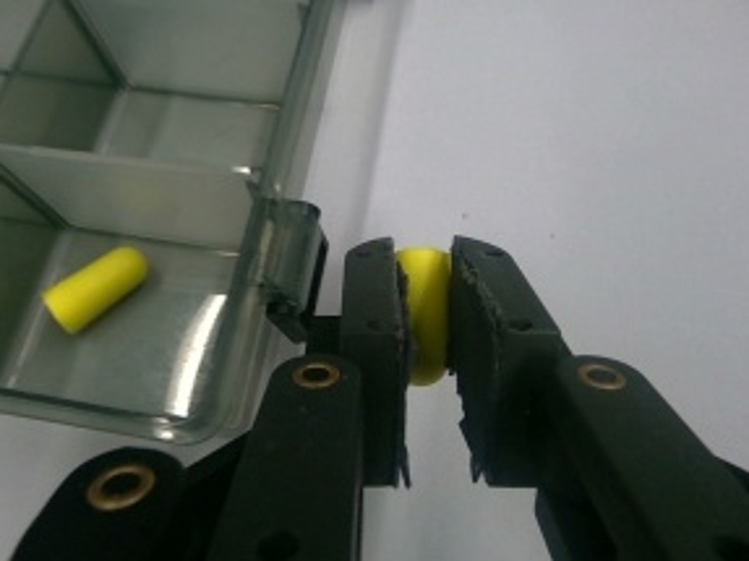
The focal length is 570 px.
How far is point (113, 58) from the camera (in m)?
0.163
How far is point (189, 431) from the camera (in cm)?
9.1
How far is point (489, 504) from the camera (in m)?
0.133
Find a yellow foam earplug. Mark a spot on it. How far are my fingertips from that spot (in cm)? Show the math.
Where the fingertips would meet: pixel (421, 288), depth ~ 11.4 cm
Yellow foam earplug: pixel (95, 288), depth ~ 13.9 cm
Forward = object depth - fingertip depth = 13.9 - 11.4 = 2.5 cm
Right of the fingertips ~ -7.8 cm
Down from the fingertips ~ 0.2 cm
Distance = sqrt(forward**2 + right**2 + down**2) = sqrt(2.5**2 + (-7.8)**2 + 0.2**2) = 8.2 cm
